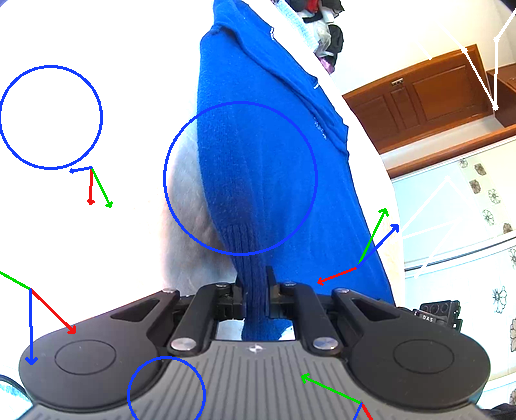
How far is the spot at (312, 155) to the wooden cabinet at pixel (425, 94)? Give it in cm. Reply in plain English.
The Euclidean distance from the spot at (312, 155) to the wooden cabinet at pixel (425, 94) measures 260.9 cm.
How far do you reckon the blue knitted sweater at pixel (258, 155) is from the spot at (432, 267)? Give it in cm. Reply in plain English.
Straight-line distance, the blue knitted sweater at pixel (258, 155) to the spot at (432, 267): 134.3 cm.
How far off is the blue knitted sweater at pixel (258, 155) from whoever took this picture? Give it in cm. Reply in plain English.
From where the picture was taken, the blue knitted sweater at pixel (258, 155) is about 25.5 cm away.
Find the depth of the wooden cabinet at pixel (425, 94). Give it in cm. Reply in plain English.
The distance between the camera and the wooden cabinet at pixel (425, 94) comes out to 188.5 cm.
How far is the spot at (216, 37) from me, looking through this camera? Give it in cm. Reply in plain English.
From the lens, the spot at (216, 37) is about 26.1 cm away.
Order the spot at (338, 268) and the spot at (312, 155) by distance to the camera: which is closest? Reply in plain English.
Of the spot at (338, 268) and the spot at (312, 155), the lower depth value goes to the spot at (338, 268).
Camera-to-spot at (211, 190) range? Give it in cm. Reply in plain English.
The spot at (211, 190) sits 16.7 cm from the camera.
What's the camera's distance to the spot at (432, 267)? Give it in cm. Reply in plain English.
The depth of the spot at (432, 267) is 107.8 cm.
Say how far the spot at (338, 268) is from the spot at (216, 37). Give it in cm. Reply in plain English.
Measured in 3D, the distance from the spot at (338, 268) to the spot at (216, 37) is 36.1 cm.
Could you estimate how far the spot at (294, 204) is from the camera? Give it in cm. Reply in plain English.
The distance from the camera to the spot at (294, 204) is 28.6 cm.
